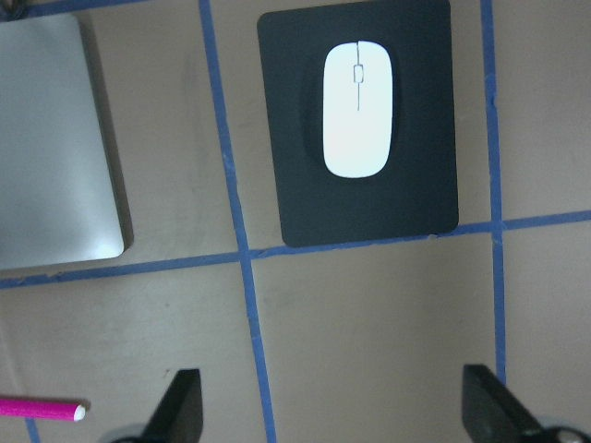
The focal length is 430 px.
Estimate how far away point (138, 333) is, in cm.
42.1
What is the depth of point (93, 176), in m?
0.382
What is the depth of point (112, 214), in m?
0.389
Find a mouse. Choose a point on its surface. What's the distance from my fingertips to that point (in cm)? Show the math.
Where the fingertips would meet: pixel (328, 376), depth ≈ 16.0 cm
Mouse: pixel (357, 82), depth ≈ 35.5 cm
Forward = object depth − fingertip depth = 35.5 − 16.0 = 19.5 cm
Right of the fingertips ≈ 3.8 cm
Down from the fingertips ≈ -17.3 cm
Total distance = √(forward² + right² + down²) = √(19.5² + 3.8² + (-17.3)²) = 26.3 cm
